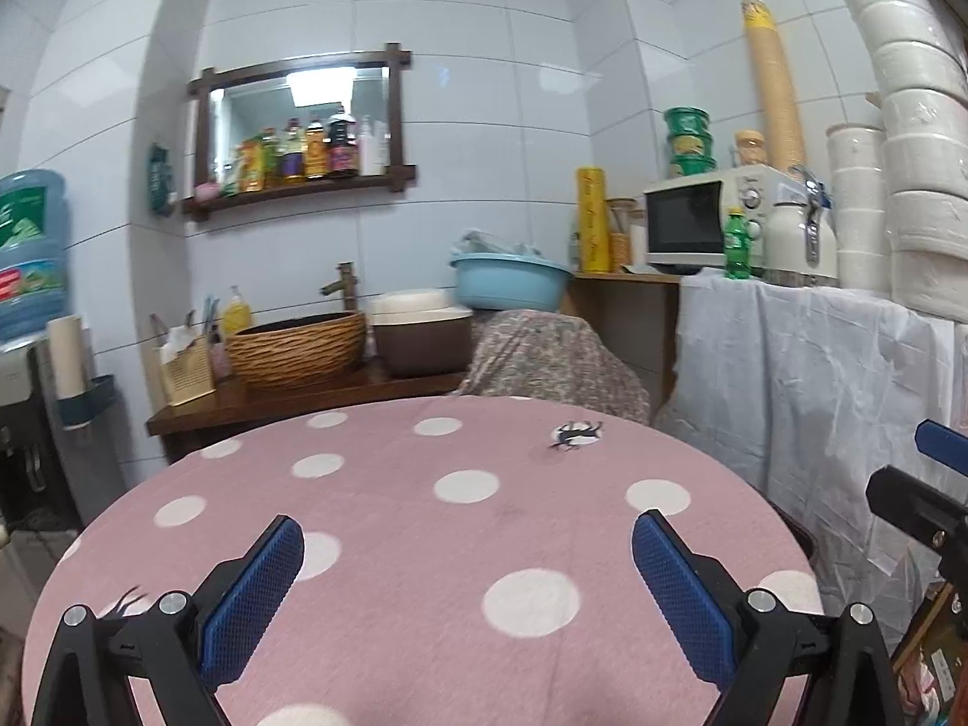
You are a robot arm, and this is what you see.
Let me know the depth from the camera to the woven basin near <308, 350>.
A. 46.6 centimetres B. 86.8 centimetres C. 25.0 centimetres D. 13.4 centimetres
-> B
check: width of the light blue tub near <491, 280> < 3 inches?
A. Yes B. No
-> B
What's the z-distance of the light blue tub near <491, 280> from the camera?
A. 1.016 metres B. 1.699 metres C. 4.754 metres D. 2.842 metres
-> A
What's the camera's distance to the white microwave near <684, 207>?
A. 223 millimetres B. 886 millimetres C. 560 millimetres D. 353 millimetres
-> B
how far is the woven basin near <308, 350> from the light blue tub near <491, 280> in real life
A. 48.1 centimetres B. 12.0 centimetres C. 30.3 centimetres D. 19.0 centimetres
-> A
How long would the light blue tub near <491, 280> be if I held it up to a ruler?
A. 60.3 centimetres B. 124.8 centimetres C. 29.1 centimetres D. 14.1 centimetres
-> C
